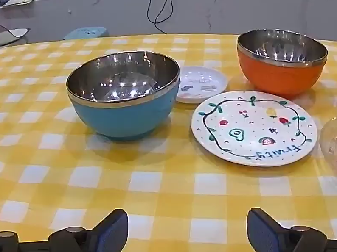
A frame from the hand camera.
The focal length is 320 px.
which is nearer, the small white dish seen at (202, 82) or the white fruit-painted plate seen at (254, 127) the white fruit-painted plate
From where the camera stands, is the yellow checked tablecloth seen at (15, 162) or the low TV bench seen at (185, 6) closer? the yellow checked tablecloth
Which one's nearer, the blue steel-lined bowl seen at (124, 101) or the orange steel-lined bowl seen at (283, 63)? the blue steel-lined bowl
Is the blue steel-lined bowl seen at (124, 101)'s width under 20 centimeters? yes
